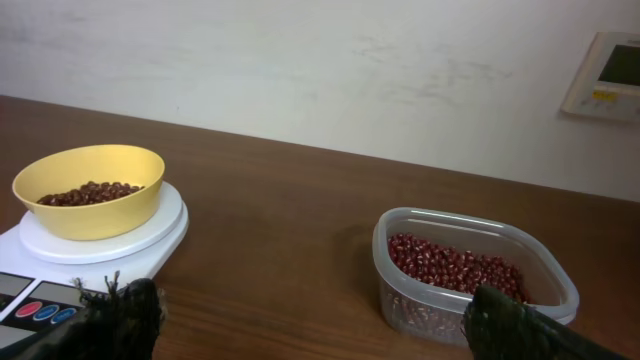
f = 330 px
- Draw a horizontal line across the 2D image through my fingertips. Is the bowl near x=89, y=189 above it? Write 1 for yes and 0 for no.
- 1.
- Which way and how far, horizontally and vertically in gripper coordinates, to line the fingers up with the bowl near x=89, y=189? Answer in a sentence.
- Move the gripper 240 millimeters to the left and 78 millimeters down.
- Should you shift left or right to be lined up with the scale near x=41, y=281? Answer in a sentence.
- To line up with the scale near x=41, y=281, the gripper must shift left.
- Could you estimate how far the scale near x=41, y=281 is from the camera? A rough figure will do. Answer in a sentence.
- Relative to the camera, the scale near x=41, y=281 sits at a depth of 266 millimeters.
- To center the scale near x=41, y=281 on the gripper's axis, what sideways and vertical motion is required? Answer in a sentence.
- The gripper should go 229 millimeters to the left and 116 millimeters down.
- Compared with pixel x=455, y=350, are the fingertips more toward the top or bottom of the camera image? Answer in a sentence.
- The fingertips are closer to the top edge than pixel x=455, y=350.
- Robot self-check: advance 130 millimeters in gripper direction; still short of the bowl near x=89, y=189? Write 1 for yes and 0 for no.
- 1
